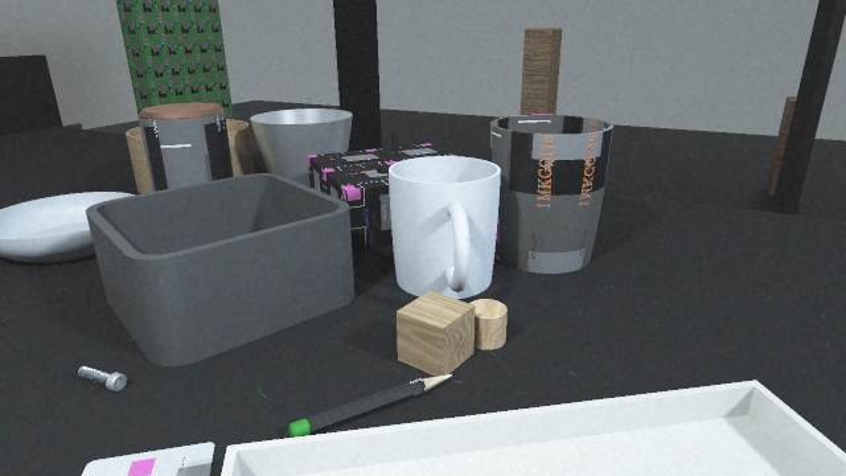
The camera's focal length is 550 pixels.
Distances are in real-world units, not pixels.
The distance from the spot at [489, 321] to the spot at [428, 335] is 4.2 cm.
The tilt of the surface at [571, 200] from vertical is 3°.
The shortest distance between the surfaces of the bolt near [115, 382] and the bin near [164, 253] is 2.0 cm.
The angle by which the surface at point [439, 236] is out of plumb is 2°.
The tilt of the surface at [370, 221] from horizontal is 90°.
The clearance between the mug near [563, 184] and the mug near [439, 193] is 1.0 cm.
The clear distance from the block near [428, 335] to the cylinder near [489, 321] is 0.5 cm.
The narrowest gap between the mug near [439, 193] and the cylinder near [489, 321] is 1.2 cm.
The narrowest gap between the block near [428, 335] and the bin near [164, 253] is 7.2 cm.
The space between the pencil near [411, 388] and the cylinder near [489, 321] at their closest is 3.5 cm.
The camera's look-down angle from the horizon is 21°.
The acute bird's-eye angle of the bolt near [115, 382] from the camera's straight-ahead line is 67°.
